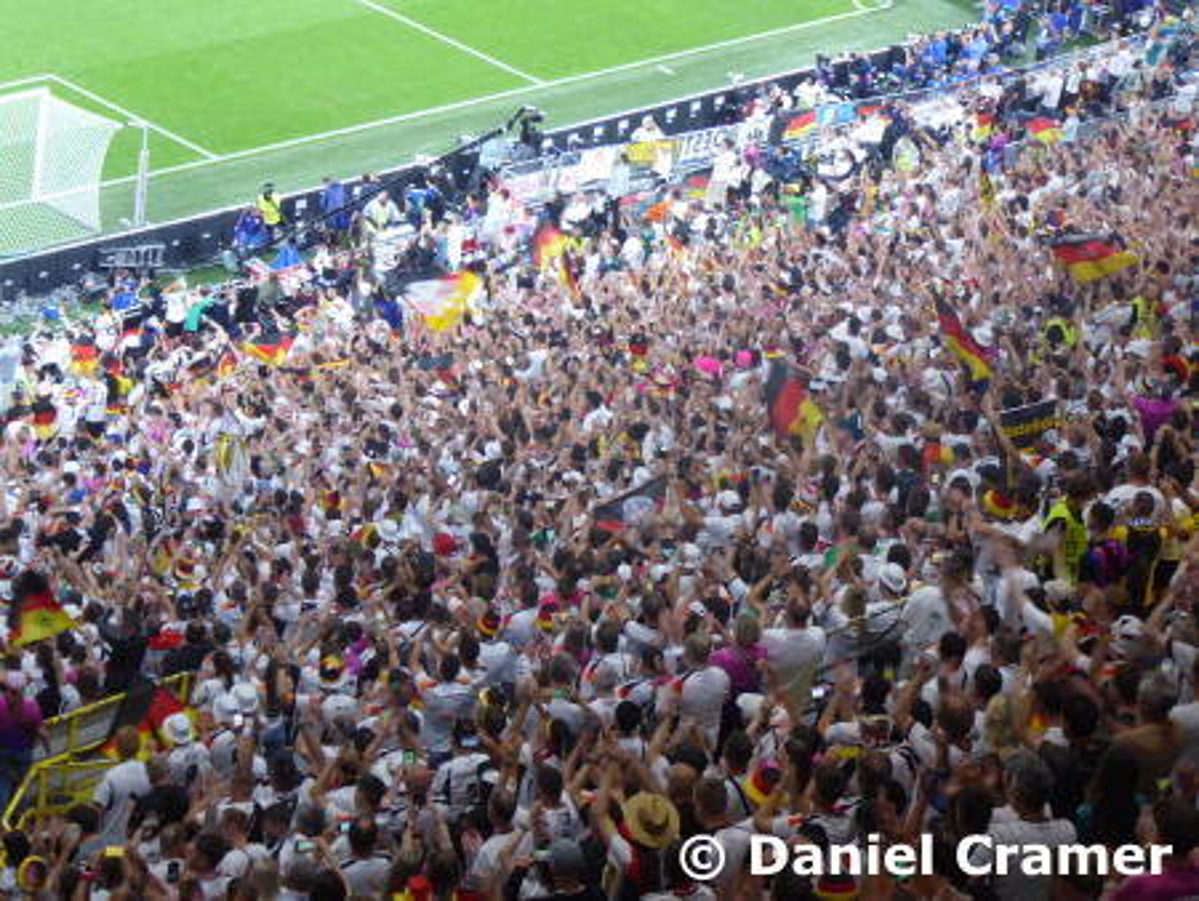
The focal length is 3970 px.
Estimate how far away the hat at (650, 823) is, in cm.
2413.2
